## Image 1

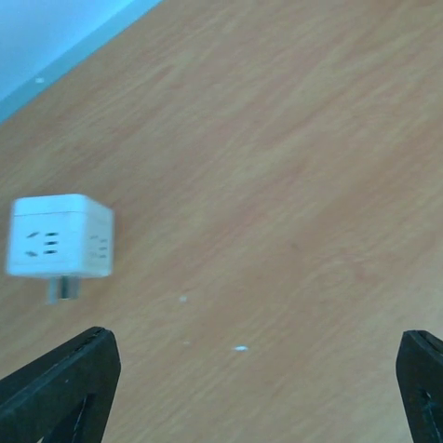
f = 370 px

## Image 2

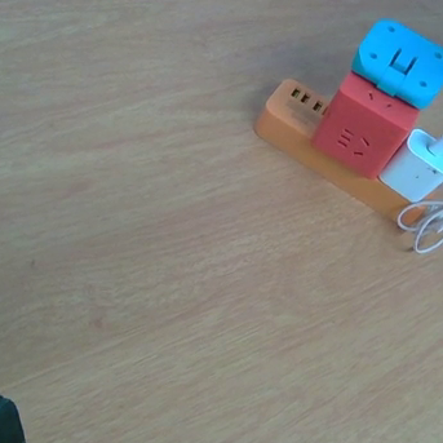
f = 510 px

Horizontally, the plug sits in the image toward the right.
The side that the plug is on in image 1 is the left.
